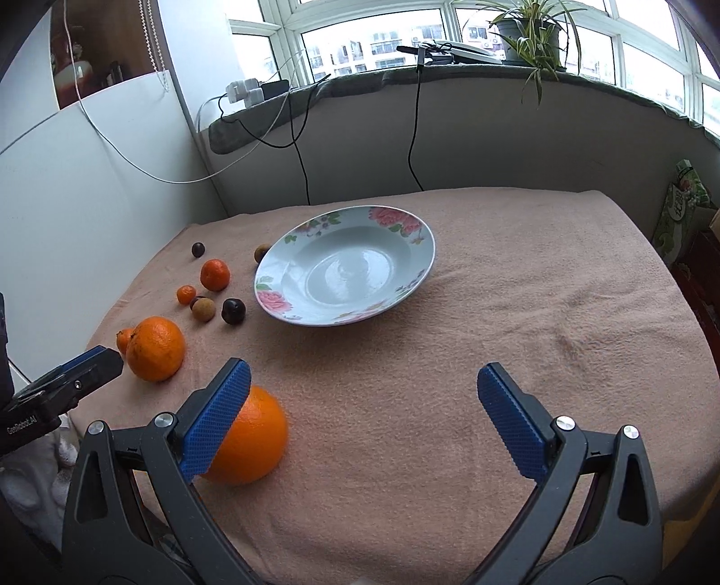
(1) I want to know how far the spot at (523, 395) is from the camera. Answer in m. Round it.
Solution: about 0.08 metres
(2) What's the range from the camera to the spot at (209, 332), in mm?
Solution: about 264 millimetres
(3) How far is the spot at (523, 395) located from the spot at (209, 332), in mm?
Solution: about 289 millimetres
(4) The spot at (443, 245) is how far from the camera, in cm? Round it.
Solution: about 29 centimetres
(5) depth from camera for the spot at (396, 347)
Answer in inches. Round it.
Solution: about 8 inches
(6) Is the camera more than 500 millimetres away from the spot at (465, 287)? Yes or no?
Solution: no
